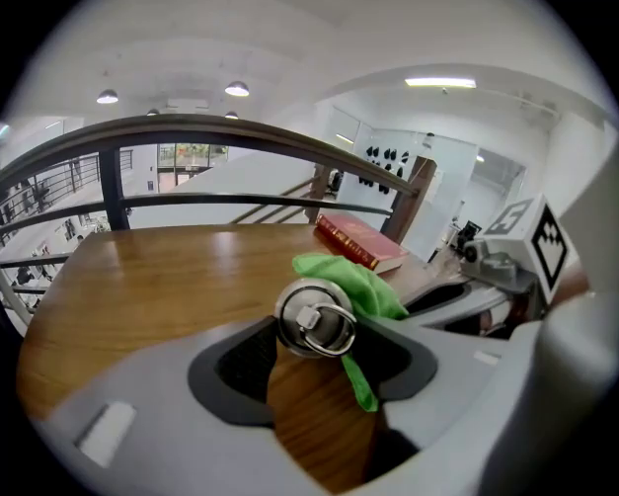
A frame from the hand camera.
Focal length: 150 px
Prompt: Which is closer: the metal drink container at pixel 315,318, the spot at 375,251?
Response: metal drink container at pixel 315,318

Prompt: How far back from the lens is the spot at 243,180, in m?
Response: 1.69

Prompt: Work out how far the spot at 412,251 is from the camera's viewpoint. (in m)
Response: 2.67

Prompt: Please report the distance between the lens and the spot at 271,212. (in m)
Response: 1.98

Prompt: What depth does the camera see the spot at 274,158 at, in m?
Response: 1.73

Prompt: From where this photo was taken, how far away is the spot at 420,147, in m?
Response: 2.15

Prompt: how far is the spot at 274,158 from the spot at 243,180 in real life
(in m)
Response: 0.50

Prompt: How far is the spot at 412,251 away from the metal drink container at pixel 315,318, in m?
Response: 3.33

